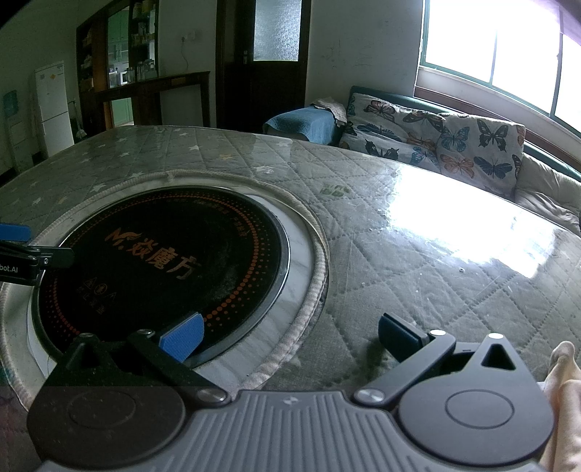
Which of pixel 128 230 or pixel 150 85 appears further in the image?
pixel 150 85

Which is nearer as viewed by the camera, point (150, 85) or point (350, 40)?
point (350, 40)

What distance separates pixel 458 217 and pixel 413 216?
0.07 m

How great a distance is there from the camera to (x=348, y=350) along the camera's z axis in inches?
5.58

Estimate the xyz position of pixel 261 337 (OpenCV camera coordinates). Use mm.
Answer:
(-16, 49, 149)

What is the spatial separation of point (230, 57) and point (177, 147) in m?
2.23

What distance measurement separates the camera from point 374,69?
146.5cm

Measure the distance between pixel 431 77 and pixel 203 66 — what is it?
202.0 centimetres

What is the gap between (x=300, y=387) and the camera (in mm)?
124

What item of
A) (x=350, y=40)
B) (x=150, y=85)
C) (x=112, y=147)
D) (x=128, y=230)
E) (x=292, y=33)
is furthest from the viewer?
(x=292, y=33)

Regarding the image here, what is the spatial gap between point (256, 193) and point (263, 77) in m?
2.28

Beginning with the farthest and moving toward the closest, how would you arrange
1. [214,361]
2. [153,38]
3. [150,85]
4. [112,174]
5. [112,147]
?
[153,38] → [150,85] → [112,147] → [112,174] → [214,361]

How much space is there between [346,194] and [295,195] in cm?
5.8

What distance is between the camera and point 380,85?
4.962ft

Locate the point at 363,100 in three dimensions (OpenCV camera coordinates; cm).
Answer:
(45.8, -94.6, 145.6)

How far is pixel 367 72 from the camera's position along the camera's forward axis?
149.7 cm

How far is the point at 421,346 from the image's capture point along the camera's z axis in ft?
0.28

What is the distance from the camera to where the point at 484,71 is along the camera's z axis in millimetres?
1521

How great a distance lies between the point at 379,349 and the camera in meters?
0.14

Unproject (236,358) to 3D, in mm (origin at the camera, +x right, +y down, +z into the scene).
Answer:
(-29, 58, 137)

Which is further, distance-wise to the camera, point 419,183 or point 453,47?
point 453,47

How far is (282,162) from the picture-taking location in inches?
13.82

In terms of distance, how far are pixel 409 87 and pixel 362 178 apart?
5.456 feet
